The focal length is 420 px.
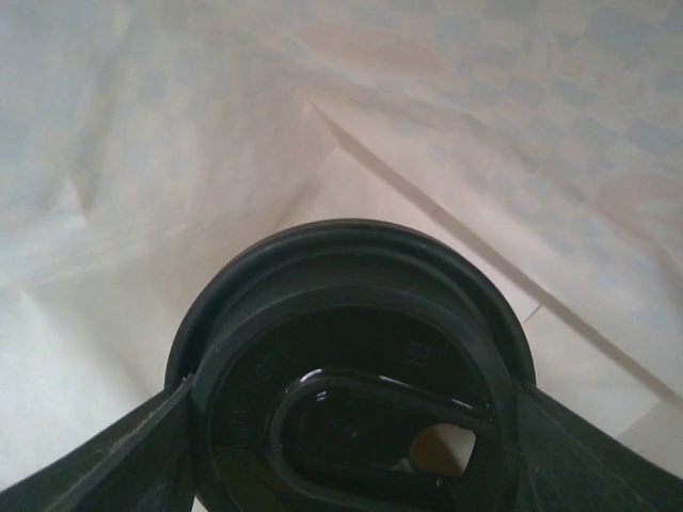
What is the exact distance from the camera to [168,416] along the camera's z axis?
0.074 meters

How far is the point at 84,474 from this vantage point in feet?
0.184

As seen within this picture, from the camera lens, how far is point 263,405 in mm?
88

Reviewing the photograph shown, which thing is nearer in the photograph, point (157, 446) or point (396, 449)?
point (157, 446)

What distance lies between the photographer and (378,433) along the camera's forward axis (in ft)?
0.299

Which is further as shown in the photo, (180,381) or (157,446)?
(180,381)

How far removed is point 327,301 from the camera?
3.22 inches

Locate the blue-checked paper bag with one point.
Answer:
(213, 160)

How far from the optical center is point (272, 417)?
86mm

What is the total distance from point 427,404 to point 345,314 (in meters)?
0.025

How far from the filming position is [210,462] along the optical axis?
0.087 meters

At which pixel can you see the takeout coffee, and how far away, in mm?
(352, 373), 87 mm

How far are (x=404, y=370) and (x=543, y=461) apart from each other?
1.20 inches

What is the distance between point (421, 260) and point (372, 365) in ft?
0.088

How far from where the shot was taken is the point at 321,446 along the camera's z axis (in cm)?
9.1

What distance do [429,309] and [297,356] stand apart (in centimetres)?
2.9

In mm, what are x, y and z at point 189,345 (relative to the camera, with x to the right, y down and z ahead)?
(-35, 21, 98)

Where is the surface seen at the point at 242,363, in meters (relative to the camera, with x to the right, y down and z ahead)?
(-0.019, 0.022, 0.085)
